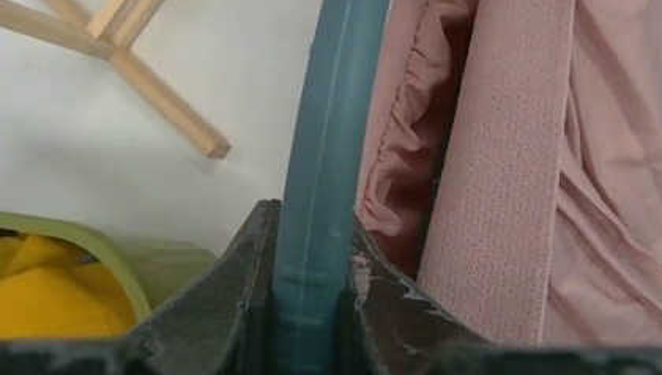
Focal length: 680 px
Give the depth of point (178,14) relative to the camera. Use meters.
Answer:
roughly 0.540 m
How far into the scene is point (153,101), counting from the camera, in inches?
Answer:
roughly 20.4 in
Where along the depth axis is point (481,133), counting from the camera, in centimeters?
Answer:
roughly 15.1 cm
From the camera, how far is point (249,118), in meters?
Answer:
roughly 0.514 m
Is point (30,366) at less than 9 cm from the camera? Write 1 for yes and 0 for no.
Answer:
1
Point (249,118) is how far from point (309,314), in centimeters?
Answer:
roughly 43.3 cm
